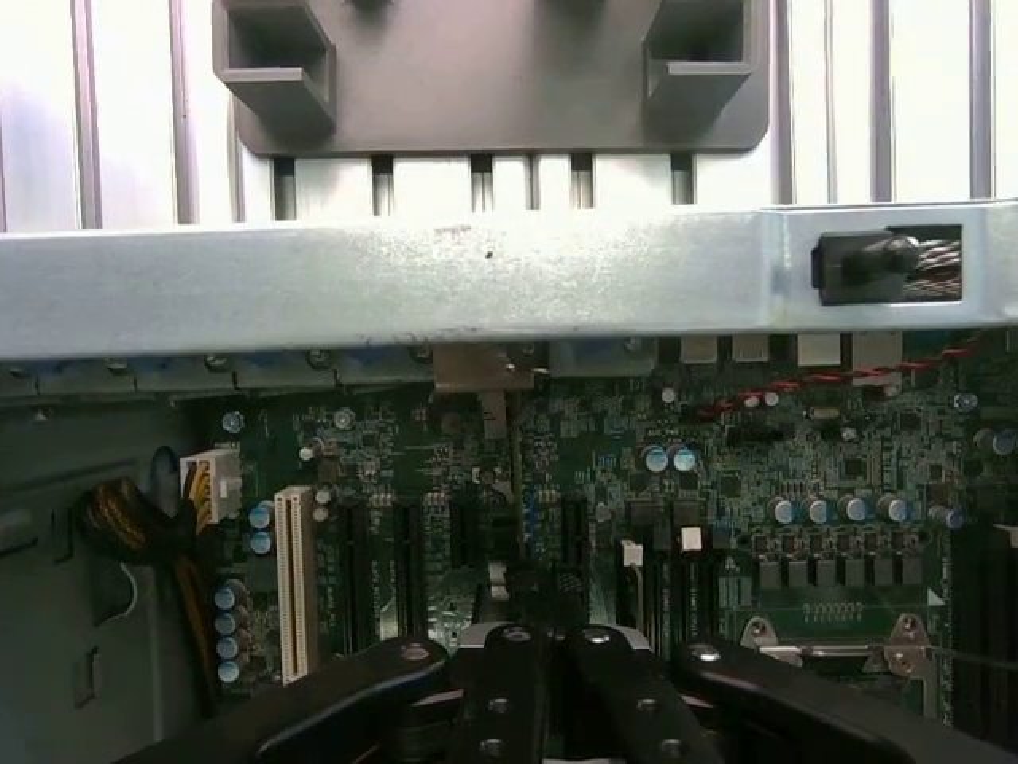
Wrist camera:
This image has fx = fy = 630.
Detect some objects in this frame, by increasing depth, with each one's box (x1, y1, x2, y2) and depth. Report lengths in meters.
black cable bundle: [75, 477, 218, 715]; 0.166 m
gray plastic bracket: [213, 0, 771, 156]; 0.207 m
green computer motherboard: [197, 336, 1018, 721]; 0.222 m

